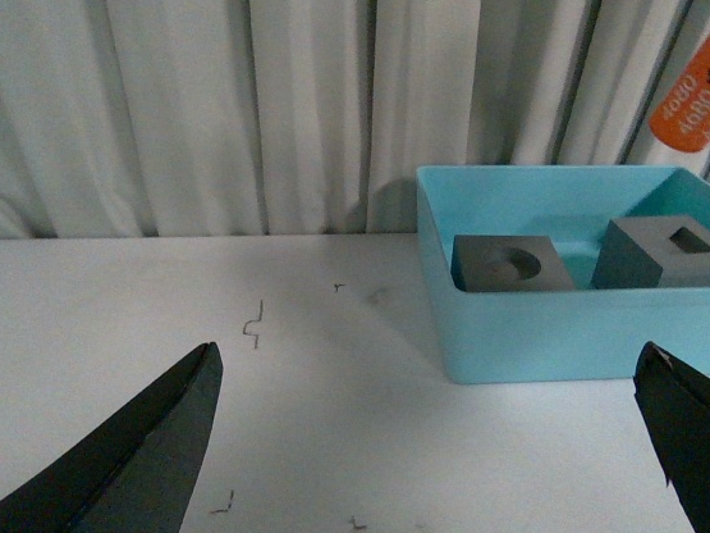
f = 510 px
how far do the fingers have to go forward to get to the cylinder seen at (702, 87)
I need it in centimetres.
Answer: 21.4 cm
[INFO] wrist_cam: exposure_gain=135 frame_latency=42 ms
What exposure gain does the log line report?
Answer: The log line reports an exposure gain of 135.
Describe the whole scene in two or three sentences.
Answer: A white surface with a few small dark marks stretches back to a pale, pleated curtain. On the right, a light blue box holds two dark grey blocks, one with a round hole and one with a squared hole, and part of an orange object with white lettering shows at the upper right. Two dark gripper fingers reach in from the lower left and right.
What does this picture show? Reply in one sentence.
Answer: A light blue open box holding two dark grey blocks with holes sits on a white surface in front of pale curtains, with dark gripper fingers at the edges of the view.
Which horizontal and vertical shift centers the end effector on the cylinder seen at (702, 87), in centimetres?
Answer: Right 17.9 cm, then up 0.1 cm
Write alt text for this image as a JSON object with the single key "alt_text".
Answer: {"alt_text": "Light blue box with two dark grey holed blocks on a white surface, seen between dark gripper fingers, with pale curtains behind."}
